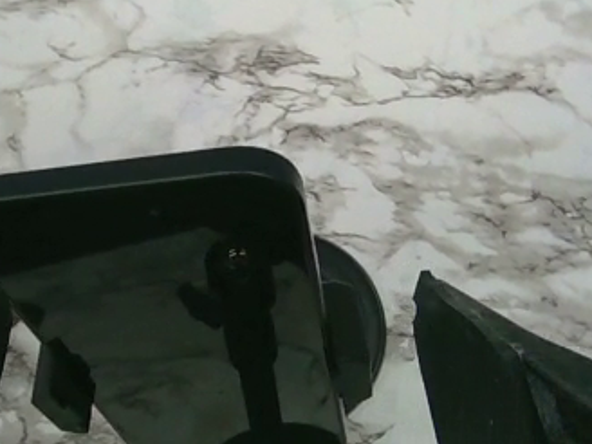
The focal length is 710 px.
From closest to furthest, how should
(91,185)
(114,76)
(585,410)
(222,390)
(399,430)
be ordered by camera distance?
(585,410) < (91,185) < (222,390) < (399,430) < (114,76)

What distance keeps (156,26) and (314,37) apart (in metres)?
0.107

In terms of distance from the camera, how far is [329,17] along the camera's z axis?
0.457m

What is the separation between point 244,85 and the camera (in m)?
0.448

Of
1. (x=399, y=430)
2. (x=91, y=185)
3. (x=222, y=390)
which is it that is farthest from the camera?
(x=399, y=430)

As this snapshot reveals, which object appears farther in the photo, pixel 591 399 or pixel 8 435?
pixel 8 435

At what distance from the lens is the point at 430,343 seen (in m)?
0.140

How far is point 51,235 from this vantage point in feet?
0.448

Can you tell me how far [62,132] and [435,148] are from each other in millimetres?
235

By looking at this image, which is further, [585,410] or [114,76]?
[114,76]

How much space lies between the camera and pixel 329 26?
1.494ft

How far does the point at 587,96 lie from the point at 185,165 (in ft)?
1.173

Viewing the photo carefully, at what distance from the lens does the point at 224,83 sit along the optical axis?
0.449 meters

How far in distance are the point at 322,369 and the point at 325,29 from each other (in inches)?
12.32

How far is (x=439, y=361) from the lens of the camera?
5.23 inches

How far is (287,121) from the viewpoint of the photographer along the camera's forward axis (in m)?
0.437

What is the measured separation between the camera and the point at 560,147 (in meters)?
0.418

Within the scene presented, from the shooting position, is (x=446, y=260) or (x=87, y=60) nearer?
(x=446, y=260)

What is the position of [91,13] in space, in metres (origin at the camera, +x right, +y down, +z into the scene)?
(-0.141, -0.144, 0.475)

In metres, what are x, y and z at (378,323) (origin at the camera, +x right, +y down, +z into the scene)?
(0.043, 0.055, 0.389)

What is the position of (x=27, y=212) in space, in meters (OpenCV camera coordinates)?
(-0.051, -0.002, 0.131)

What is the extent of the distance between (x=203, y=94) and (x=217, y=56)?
0.093ft

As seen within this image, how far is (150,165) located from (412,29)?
35.1cm
